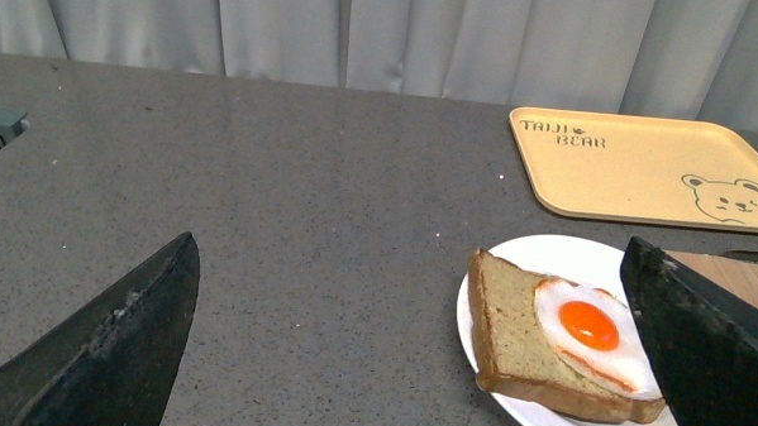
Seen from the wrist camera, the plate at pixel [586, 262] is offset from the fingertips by eight inches to the right.
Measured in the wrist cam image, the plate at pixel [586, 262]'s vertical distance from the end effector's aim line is ten inches down.
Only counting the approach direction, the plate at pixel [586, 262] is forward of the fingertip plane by eleven inches.
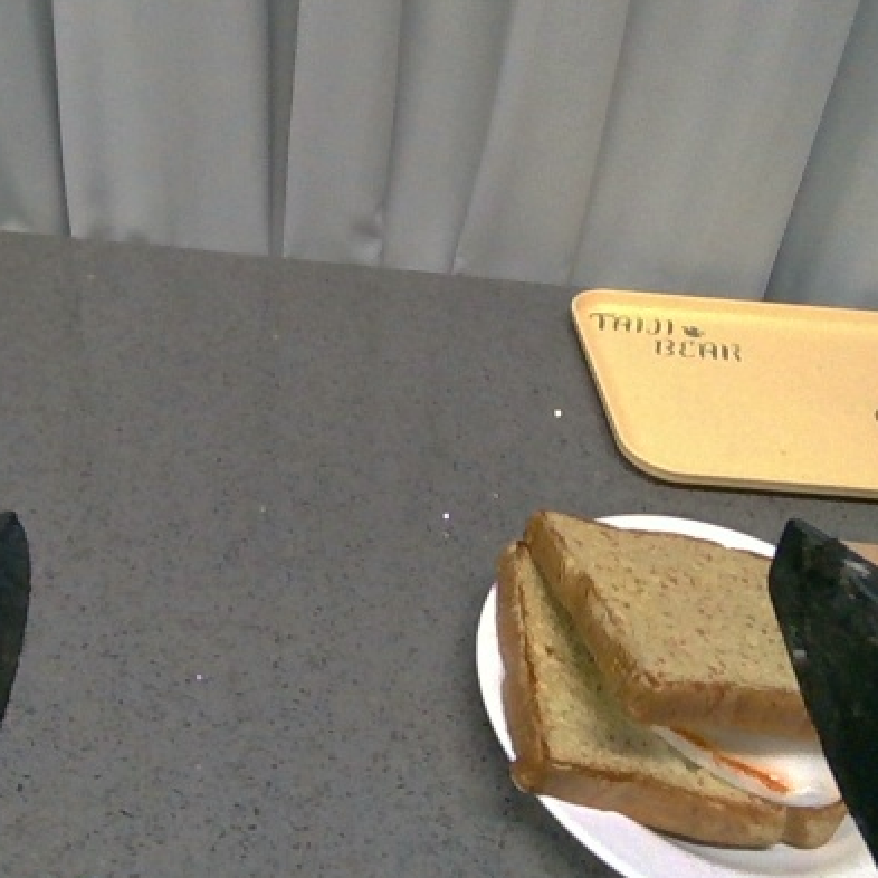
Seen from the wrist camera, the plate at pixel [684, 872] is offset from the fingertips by five inches to the right.
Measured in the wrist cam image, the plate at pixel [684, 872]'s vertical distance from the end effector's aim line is nine inches down.
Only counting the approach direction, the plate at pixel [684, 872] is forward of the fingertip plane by four inches.
